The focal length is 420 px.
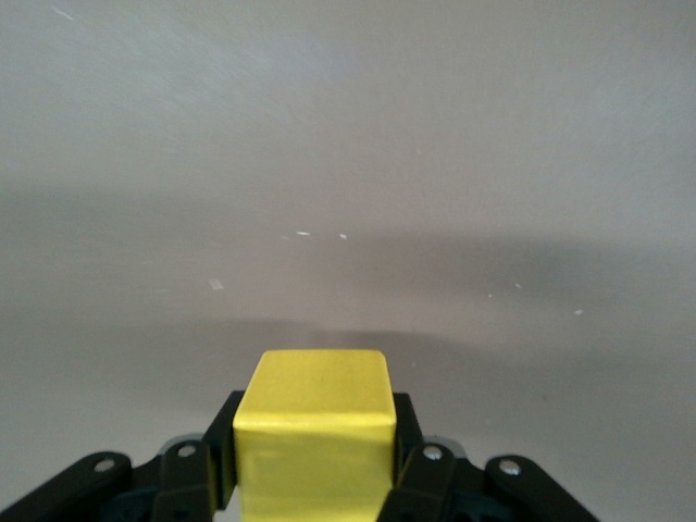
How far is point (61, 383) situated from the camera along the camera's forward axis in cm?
24.2

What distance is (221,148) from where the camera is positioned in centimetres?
20.7

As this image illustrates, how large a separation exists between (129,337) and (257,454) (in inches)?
5.63

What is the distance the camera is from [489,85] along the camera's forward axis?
198 mm

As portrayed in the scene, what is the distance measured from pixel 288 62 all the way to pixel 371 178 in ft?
0.219

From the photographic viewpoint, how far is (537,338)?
23.0 cm

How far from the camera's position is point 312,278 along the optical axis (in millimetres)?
224

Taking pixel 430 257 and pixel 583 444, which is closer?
pixel 430 257

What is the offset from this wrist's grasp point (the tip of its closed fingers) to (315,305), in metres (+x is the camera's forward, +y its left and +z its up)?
(0.064, 0.008, 0.037)

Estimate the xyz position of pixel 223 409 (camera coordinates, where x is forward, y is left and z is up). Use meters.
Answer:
(0.140, 0.043, -0.049)

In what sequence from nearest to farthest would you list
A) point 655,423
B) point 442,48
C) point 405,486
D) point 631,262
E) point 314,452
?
point 405,486
point 314,452
point 442,48
point 631,262
point 655,423

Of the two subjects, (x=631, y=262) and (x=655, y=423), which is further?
(x=655, y=423)

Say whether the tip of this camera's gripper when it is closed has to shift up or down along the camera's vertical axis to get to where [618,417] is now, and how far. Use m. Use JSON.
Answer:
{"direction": "down", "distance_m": 0.030}

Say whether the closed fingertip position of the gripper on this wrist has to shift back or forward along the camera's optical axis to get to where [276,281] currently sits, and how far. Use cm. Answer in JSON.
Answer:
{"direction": "forward", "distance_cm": 6.1}

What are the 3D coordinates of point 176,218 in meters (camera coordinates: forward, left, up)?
(0.217, 0.090, 0.023)

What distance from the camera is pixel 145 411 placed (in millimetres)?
246

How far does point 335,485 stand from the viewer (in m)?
0.133

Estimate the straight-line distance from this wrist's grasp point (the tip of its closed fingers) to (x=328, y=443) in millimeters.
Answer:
35

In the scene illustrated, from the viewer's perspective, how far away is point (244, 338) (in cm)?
23.3

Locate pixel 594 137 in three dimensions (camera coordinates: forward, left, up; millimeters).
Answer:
(203, -119, 61)

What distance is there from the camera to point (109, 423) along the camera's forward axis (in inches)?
9.77

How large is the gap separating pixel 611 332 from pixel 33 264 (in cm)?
31.6

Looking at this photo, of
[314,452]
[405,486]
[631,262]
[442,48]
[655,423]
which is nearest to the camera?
[405,486]

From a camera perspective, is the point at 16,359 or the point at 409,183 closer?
the point at 409,183

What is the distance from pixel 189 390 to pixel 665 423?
27.6cm

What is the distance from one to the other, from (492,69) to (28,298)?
0.883 feet

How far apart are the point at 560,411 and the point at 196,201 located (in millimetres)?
234
